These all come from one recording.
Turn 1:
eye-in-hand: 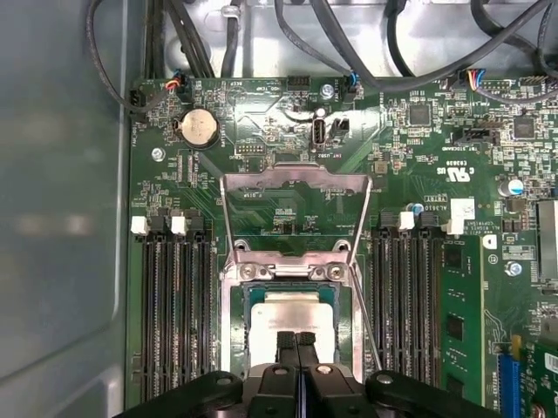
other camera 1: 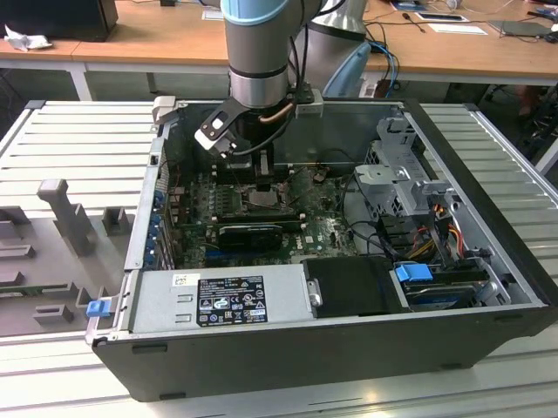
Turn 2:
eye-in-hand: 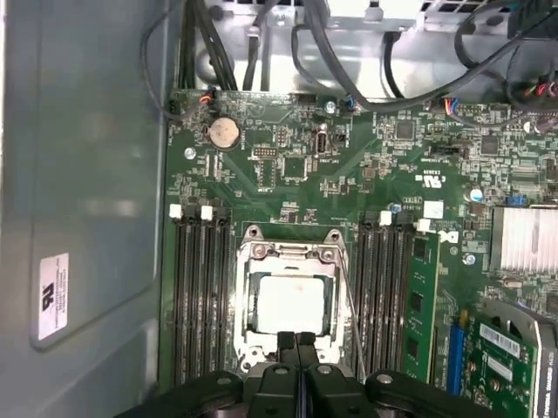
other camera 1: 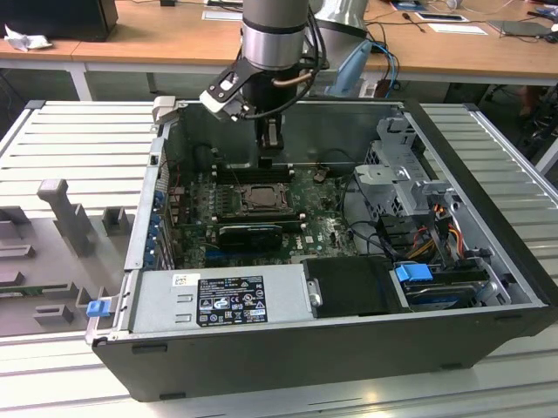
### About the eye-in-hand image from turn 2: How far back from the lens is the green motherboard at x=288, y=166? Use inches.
The distance from the camera to the green motherboard at x=288, y=166 is 9.3 inches.

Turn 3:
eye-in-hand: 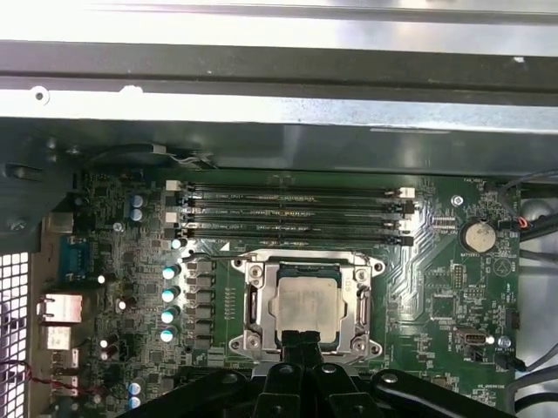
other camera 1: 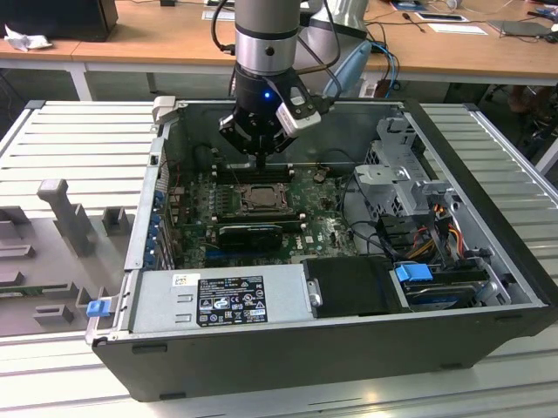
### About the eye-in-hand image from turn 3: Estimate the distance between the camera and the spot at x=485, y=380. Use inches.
The scene depth at the spot at x=485, y=380 is 9.1 inches.

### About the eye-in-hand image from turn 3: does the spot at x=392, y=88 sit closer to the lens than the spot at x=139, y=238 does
Yes.

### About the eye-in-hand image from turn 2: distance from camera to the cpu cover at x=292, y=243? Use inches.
The cpu cover at x=292, y=243 is at a depth of 9.1 inches.

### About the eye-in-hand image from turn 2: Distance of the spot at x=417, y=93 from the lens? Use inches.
The camera's distance to the spot at x=417, y=93 comes out to 9.7 inches.

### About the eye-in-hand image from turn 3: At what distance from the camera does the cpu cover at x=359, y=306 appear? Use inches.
Along the camera's viewing axis, the cpu cover at x=359, y=306 is 8.9 inches out.

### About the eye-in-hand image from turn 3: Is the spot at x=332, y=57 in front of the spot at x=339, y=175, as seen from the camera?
Yes.

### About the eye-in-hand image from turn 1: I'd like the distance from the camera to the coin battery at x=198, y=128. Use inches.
In camera coordinates, the coin battery at x=198, y=128 has a depth of 7.4 inches.

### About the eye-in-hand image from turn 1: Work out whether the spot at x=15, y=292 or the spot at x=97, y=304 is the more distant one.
When the spot at x=15, y=292 and the spot at x=97, y=304 are compared by camera distance, the farther is the spot at x=97, y=304.

